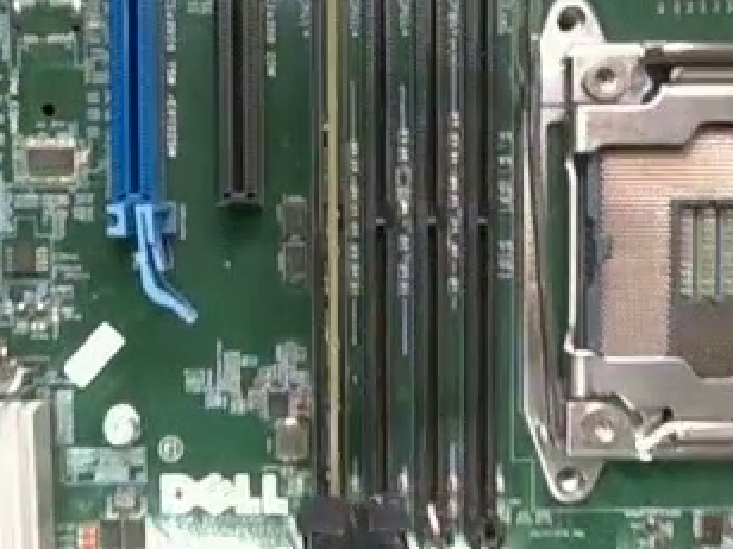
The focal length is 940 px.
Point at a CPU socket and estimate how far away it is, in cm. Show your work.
Pixel: (710, 198)
Endpoints: (711, 47), (715, 460)
Apparent span = √((715 − 711)² + (460 − 47)²) = 413 px
Physical span ≈ 8.4 cm
Distance = focal length × physical span / apparent span = 940 × 8.4 / 413 = 19.1 cm
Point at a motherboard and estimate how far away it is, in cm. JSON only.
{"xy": [346, 79], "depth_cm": 19.1}
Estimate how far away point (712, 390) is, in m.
0.189
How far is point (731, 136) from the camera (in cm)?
18.9
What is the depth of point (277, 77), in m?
0.193
